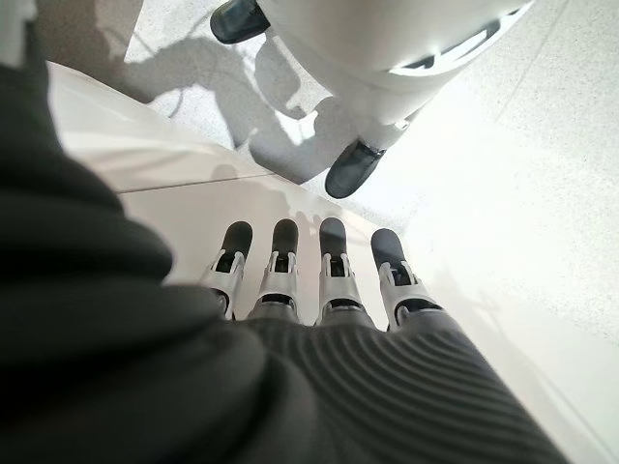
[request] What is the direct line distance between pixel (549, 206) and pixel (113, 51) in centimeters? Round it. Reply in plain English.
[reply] approx 80 cm
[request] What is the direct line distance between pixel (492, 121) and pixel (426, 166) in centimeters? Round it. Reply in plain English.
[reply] approx 12 cm
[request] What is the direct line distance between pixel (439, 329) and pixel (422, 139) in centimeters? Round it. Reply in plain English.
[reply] approx 52 cm
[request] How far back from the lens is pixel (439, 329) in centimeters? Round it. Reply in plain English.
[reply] Roughly 7 cm from the viewpoint.
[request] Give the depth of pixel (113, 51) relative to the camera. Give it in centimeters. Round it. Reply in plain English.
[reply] Looks like 56 cm.
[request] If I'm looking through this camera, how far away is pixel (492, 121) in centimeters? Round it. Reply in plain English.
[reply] Roughly 51 cm from the viewpoint.
